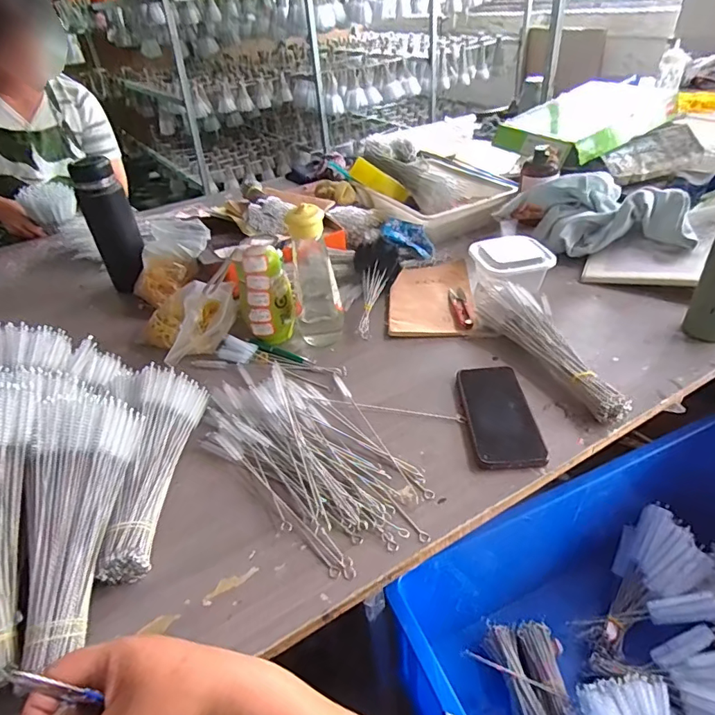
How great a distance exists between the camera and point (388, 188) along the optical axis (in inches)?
42.96

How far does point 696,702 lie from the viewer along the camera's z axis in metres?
0.616

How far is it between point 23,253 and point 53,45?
63.3cm

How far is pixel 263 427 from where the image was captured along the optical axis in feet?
1.939

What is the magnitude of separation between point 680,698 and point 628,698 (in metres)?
0.095

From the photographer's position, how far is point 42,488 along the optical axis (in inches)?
17.37

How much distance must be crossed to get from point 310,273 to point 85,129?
3.116 feet

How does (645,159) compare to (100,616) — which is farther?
(645,159)

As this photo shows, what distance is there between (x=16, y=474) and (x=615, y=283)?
852 mm

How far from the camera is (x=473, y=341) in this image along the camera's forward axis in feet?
2.348

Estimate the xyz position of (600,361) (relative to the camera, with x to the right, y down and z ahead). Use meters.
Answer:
(0.325, 0.005, 0.652)

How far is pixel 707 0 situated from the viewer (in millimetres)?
1930

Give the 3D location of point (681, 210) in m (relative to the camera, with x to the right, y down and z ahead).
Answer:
(0.532, -0.241, 0.800)

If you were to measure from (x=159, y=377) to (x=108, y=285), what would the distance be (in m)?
0.487

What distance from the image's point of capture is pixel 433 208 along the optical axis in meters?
1.017

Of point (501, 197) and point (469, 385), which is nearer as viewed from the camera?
point (469, 385)

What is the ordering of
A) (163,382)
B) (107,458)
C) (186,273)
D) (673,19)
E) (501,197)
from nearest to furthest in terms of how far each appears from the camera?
(107,458), (163,382), (186,273), (501,197), (673,19)

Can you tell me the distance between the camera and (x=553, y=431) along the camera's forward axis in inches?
22.24

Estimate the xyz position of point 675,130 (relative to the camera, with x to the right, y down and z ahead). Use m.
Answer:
(0.722, -0.516, 1.107)

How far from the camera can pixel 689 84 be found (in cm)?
180.5

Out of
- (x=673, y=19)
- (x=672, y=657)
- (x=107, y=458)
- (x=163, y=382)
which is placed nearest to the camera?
(x=107, y=458)

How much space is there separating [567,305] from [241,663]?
673 millimetres

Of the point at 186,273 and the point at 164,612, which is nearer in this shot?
the point at 164,612
